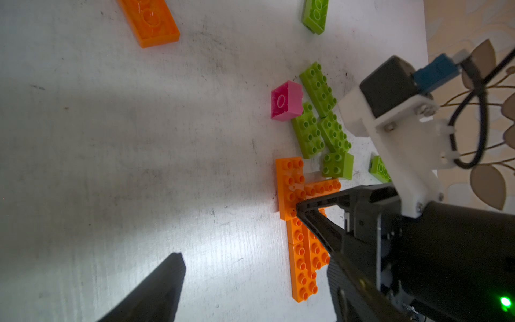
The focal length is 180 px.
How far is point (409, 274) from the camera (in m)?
0.107
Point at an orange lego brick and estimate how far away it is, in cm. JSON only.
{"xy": [149, 17], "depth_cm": 14.1}
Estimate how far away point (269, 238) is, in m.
0.202
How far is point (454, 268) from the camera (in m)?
0.092
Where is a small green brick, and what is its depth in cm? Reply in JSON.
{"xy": [338, 162], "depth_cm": 23.3}
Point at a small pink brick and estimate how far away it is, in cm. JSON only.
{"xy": [287, 95], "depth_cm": 19.0}
